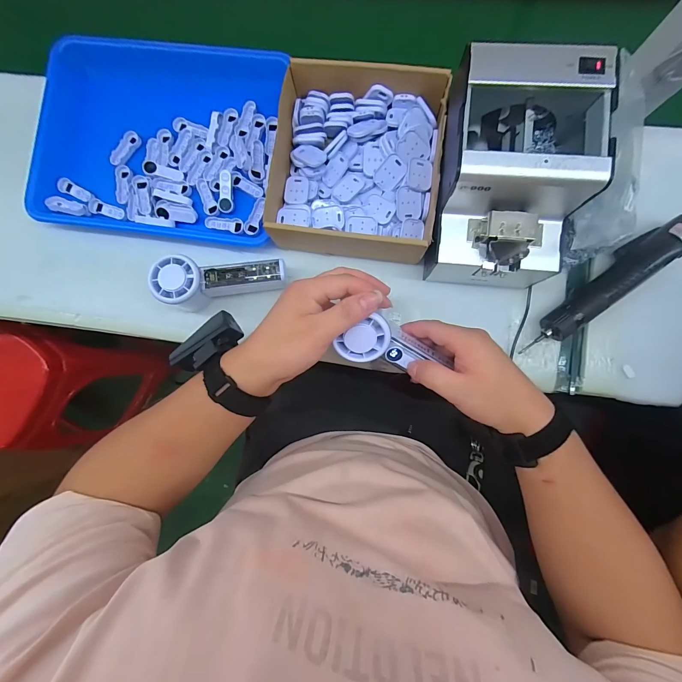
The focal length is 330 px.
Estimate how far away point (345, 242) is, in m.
0.364
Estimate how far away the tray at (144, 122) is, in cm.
44.4
